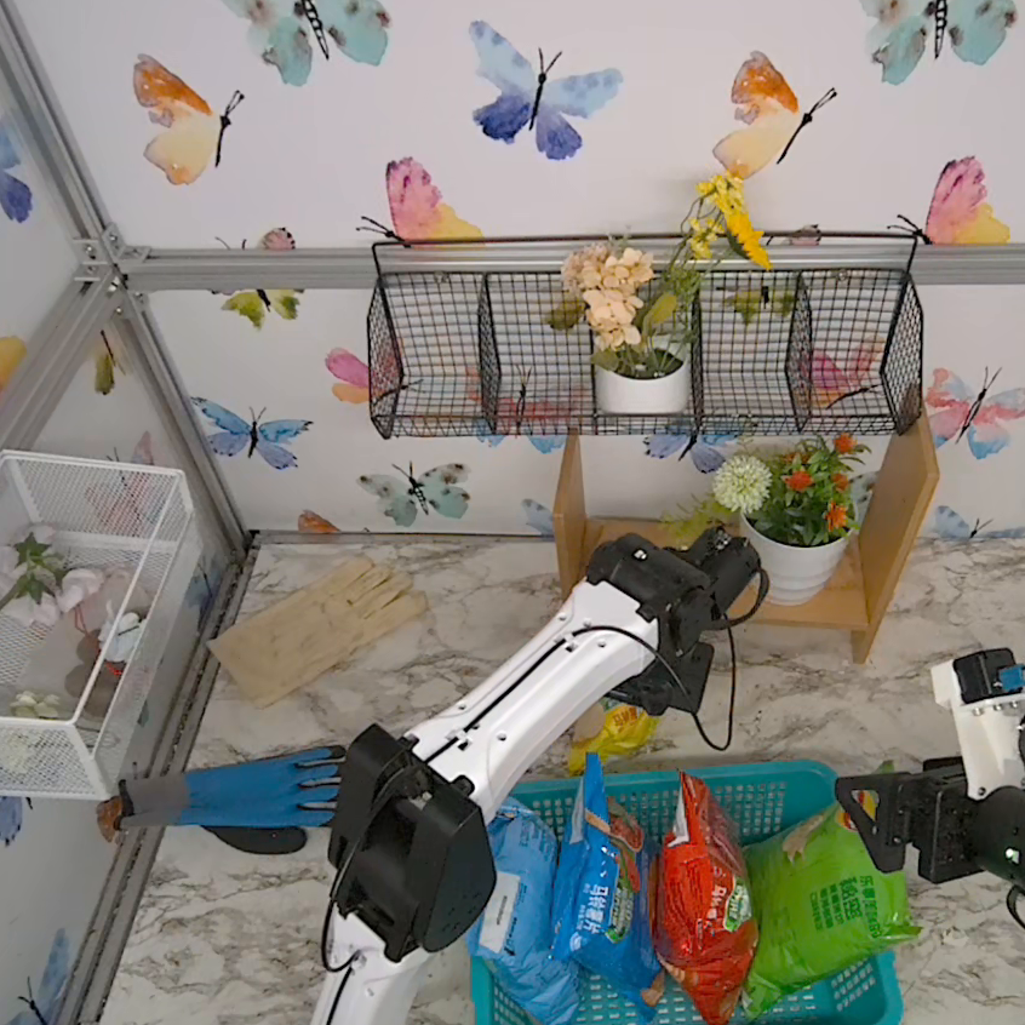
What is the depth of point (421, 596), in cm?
116.6
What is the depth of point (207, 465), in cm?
115.0
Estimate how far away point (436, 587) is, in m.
1.188
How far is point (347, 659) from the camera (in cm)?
110.0
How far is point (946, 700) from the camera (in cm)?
60.2
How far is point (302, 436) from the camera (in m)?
1.145
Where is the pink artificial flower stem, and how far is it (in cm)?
(43, 584), 76.1 cm
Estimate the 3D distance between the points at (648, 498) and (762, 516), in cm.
20.4
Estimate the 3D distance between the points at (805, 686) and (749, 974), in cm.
37.4
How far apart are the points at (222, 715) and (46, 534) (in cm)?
34.9
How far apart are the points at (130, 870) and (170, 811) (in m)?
0.104
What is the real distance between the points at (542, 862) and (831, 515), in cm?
47.7
